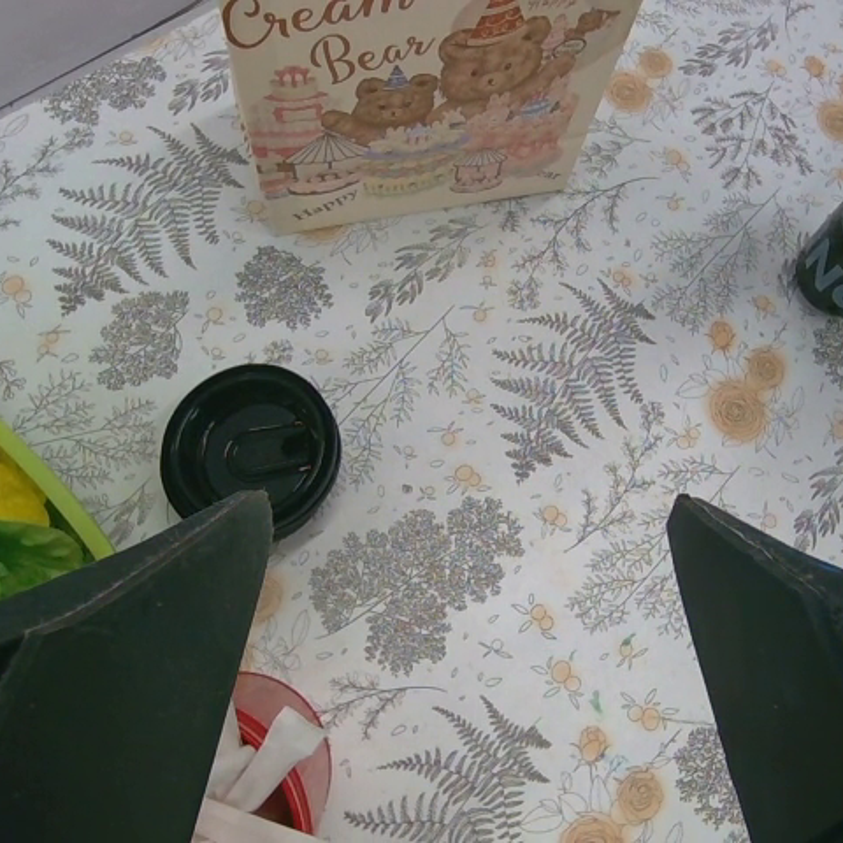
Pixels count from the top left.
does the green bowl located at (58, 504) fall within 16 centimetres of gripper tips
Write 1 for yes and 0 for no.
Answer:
0
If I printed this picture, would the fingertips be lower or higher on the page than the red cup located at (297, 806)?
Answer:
Higher.
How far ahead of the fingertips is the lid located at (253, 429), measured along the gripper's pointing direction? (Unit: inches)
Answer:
Around 6.3 inches.
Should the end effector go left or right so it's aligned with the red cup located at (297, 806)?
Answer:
Left.
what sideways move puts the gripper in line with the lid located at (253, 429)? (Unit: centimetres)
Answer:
Left 12.2 centimetres.
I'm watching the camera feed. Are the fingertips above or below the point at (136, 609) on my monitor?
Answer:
Above.
